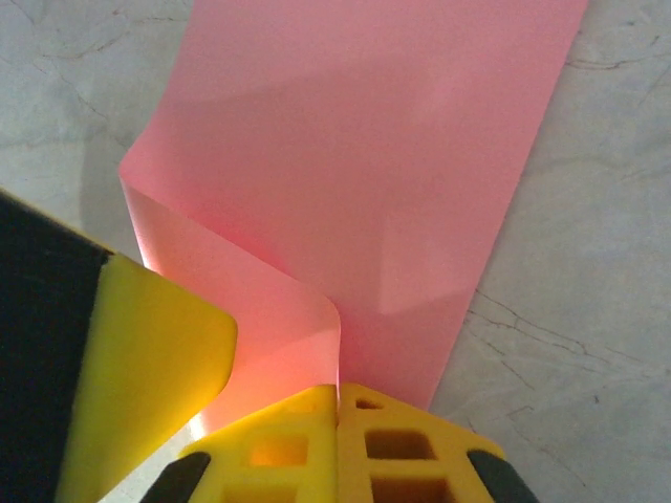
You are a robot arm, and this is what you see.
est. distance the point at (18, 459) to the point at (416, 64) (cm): 10
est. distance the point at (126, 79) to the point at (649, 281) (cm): 14
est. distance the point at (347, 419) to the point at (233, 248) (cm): 5
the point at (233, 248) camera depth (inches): 4
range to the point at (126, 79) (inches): 5
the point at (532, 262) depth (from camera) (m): 0.08
